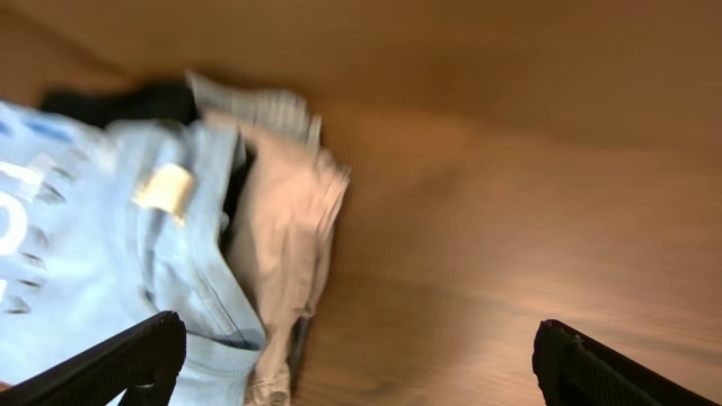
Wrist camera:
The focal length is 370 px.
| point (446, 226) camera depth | 34.1 cm |
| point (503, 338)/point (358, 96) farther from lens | point (358, 96) |
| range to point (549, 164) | 33.6 cm |
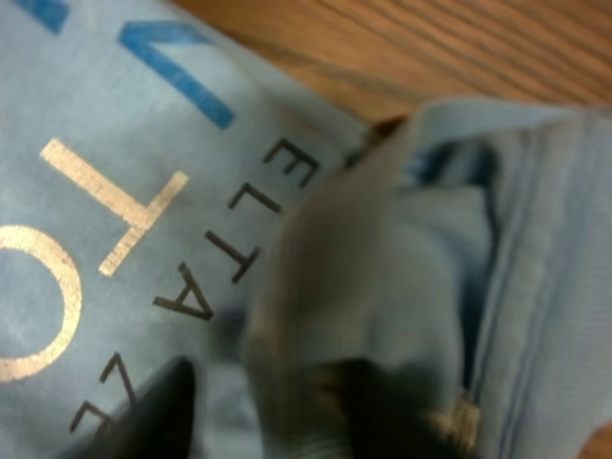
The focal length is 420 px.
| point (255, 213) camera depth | 10.6 cm |
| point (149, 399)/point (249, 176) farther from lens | point (249, 176) |
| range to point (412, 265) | 10.3 cm |
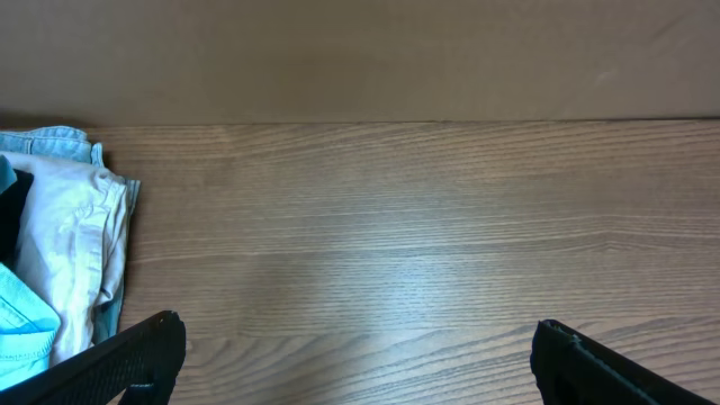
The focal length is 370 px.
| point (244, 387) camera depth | 37.4 cm |
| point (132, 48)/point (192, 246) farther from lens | point (192, 246) |
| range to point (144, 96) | 37.9 cm |
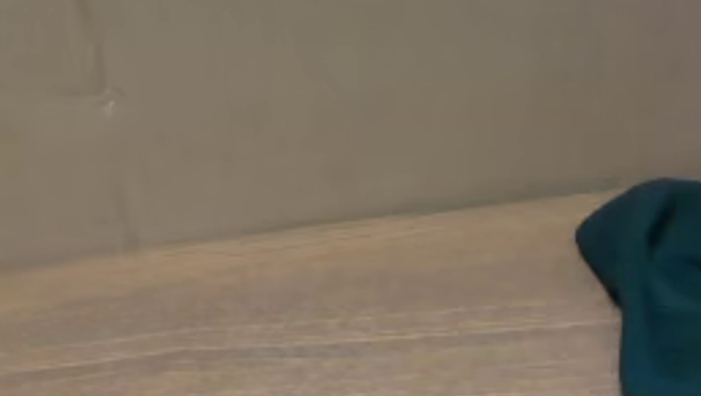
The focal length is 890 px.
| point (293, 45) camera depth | 58.4 cm |
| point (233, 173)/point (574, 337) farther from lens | point (233, 173) |
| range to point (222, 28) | 57.5 cm |
